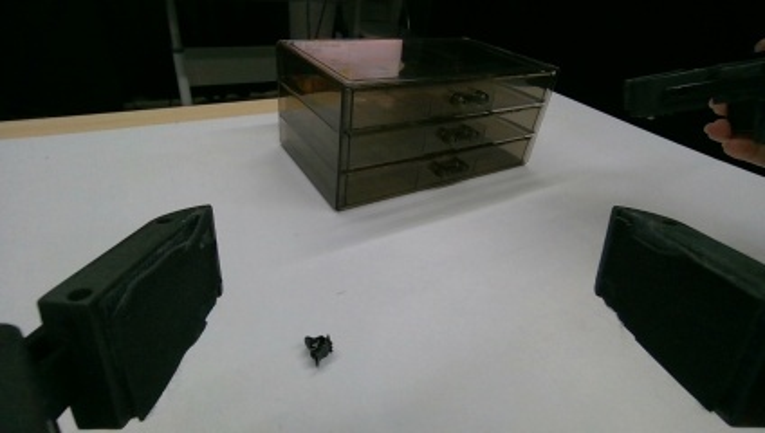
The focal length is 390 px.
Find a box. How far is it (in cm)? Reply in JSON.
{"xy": [412, 112], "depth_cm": 30.7}
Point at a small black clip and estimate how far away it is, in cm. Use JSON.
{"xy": [320, 345], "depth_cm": 21.0}
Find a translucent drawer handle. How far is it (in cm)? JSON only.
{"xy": [477, 96], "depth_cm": 33.4}
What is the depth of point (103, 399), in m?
0.060
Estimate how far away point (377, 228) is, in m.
0.310
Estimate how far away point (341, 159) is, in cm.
29.4
